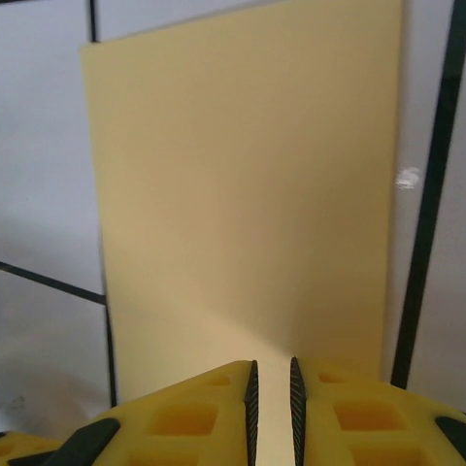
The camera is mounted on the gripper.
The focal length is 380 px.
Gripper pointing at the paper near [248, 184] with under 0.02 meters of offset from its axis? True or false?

false

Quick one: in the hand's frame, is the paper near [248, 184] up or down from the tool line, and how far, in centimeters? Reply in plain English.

The gripper's vertical error to the paper near [248, 184], expressed in its own frame, is 4.0 centimeters up.

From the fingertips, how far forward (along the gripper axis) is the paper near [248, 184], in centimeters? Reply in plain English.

Only counting the approach direction, the paper near [248, 184] is forward of the fingertip plane by 2.9 centimeters.

